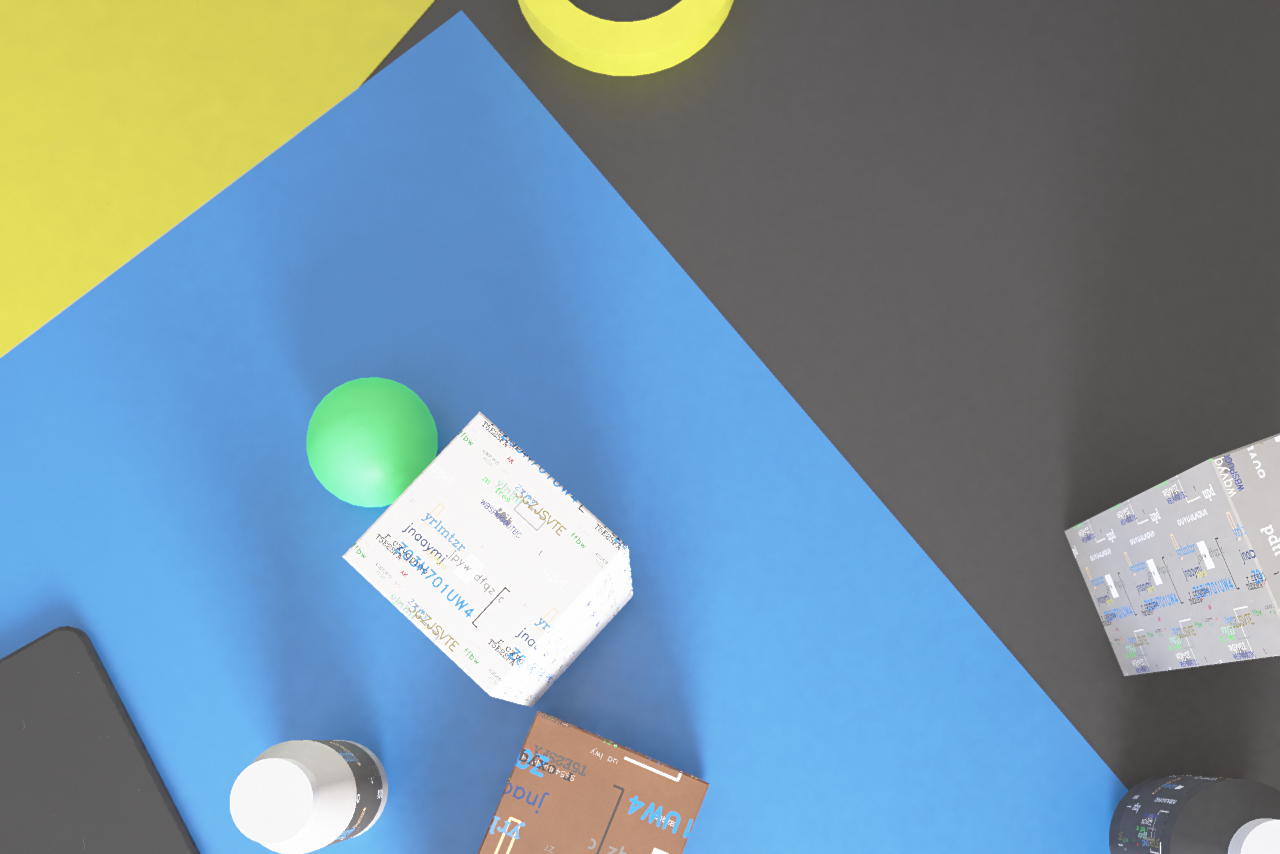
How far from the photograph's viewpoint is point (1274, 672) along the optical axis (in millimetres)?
722

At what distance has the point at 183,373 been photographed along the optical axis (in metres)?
0.749

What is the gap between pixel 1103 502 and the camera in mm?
736

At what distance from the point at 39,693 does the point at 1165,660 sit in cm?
47.9

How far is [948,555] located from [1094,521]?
0.072 meters

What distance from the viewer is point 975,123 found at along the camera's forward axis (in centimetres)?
77.1

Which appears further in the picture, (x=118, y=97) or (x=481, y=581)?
(x=118, y=97)

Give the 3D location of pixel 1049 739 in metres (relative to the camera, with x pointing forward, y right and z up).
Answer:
(0.716, 0.180, -0.137)

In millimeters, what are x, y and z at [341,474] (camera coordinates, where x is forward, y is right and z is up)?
(691, -126, -20)

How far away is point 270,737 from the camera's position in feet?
2.357

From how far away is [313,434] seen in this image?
0.697m

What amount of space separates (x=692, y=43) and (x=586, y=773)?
13.38 inches

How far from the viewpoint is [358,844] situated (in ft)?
2.328

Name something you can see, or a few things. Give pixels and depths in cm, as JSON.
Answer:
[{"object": "bottle", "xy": [309, 795], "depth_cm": 58.6}, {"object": "ball", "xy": [370, 441], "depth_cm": 68.6}]

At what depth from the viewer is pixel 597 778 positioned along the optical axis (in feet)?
2.160

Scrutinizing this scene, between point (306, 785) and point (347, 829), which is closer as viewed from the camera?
point (306, 785)

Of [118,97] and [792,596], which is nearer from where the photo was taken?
[792,596]

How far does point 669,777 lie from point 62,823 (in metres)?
0.267
